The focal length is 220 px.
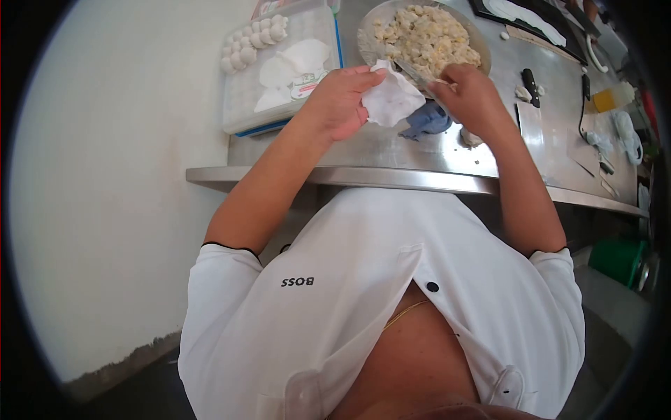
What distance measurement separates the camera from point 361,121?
11.04 inches

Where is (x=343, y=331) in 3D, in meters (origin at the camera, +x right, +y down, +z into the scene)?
(0.003, 0.093, 0.135)

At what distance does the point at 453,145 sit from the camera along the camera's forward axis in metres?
0.422

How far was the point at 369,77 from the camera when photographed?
8.82 inches

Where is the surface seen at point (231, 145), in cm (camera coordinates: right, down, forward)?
(-30.9, -16.6, 54.8)

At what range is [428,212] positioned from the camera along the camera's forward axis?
0.808 feet

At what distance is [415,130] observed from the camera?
42.9 cm

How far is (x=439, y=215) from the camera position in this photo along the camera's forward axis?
24.1 centimetres

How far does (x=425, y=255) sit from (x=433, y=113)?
1.178 ft

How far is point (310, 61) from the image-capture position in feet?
1.240

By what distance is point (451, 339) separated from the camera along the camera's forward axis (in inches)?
4.91

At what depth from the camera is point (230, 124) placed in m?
0.437

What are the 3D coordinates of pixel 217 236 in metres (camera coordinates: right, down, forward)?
(-0.172, 0.047, 0.267)
